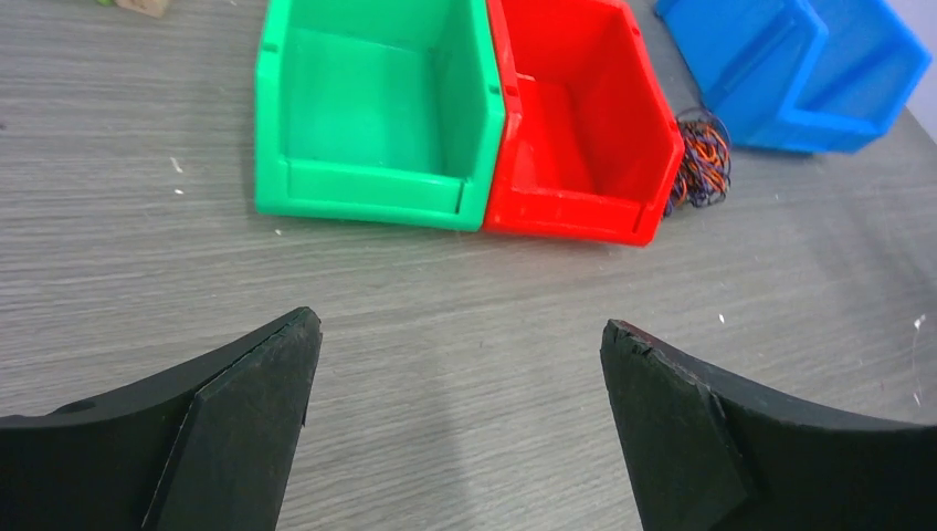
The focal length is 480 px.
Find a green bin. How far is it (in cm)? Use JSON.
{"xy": [381, 102], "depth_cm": 32.8}
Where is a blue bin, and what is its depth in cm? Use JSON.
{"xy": [808, 66], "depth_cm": 37.7}
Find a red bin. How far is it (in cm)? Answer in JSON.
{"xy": [590, 154], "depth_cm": 36.9}
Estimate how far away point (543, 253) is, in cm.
31.8
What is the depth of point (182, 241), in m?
0.243
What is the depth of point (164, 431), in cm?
7.2
